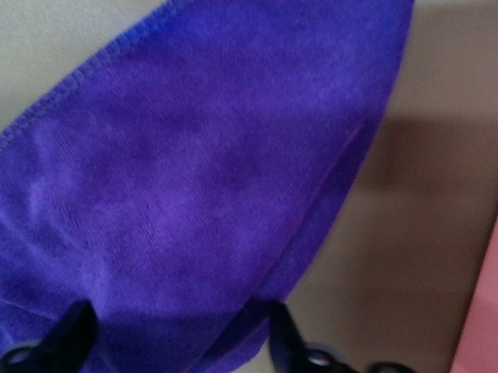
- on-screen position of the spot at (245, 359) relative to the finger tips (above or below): below
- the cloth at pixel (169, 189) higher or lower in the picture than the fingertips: higher
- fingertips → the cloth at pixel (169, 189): 66 mm
